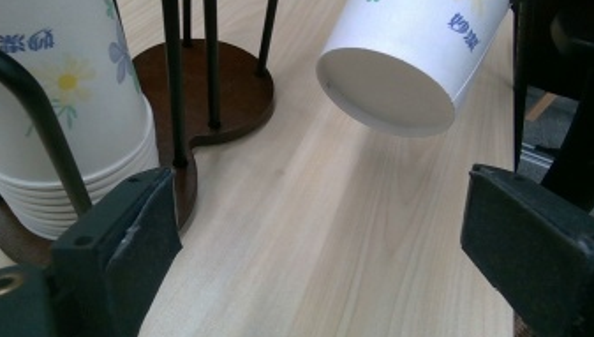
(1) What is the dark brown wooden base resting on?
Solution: The light wood-grain surface.
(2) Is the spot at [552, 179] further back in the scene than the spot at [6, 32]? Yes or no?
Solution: Yes.
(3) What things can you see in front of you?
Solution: I can see white paper cups with a floral print, a dark brown wooden stand with black rods, and a light wood-grain surface between my dark gripper fingers.
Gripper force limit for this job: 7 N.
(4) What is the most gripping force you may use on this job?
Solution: I may use a gripping force of up to 7 N.
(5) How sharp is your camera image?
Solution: Slightly soft and grainy.
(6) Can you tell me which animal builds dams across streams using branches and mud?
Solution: Beavers build dams across streams using branches and mud.
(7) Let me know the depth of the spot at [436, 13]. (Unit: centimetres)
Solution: ~12.1 cm.
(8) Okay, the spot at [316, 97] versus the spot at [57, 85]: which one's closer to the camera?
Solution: The spot at [57, 85].
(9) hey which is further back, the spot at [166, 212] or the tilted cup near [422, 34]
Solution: The tilted cup near [422, 34].
